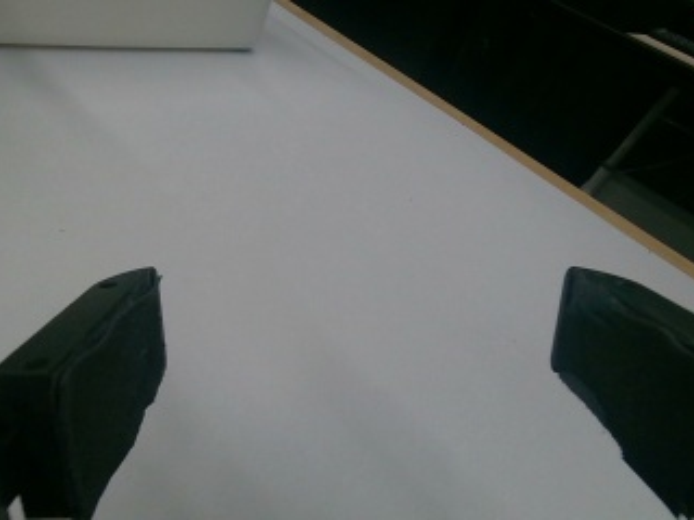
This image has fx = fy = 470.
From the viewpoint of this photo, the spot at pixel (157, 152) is 0.26 meters away.
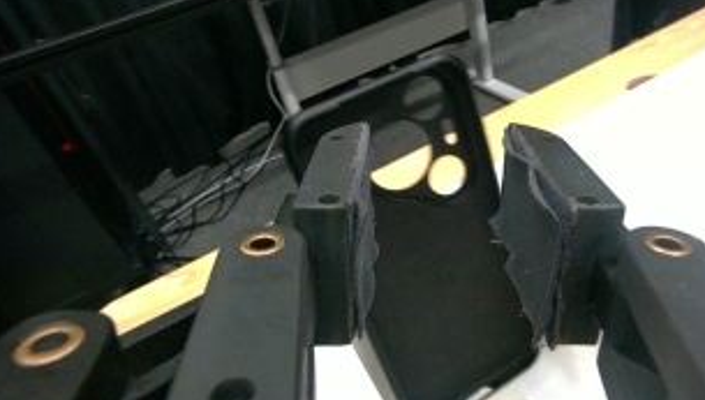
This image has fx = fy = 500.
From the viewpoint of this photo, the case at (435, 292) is 0.22 meters away.
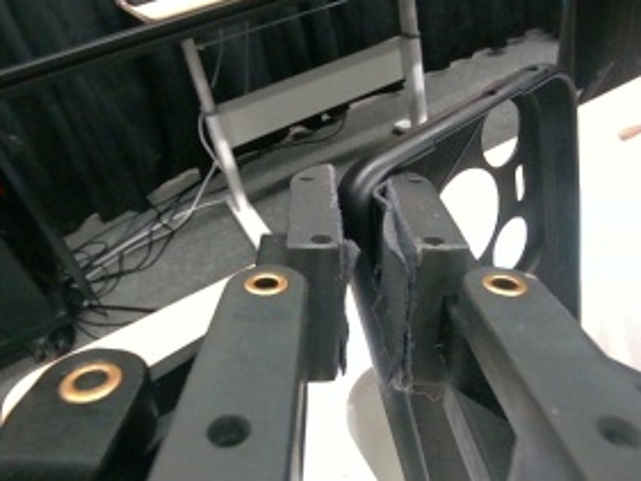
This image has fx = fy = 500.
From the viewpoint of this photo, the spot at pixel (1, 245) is 1.18 meters away.
